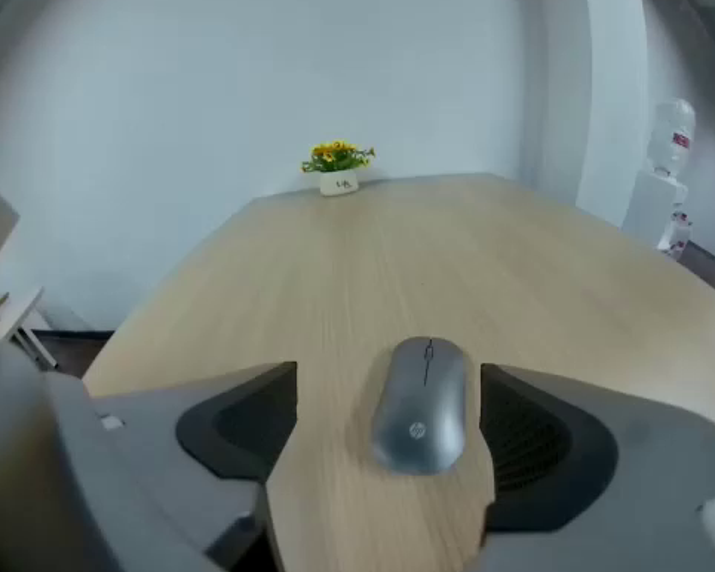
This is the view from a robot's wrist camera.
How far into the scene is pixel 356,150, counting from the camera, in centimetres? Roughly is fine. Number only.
63

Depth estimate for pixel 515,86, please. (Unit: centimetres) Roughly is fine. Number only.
55

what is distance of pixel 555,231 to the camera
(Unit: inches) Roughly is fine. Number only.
13

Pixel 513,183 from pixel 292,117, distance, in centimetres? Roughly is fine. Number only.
82

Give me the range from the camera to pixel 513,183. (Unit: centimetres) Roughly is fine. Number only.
61

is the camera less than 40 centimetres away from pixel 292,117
No.

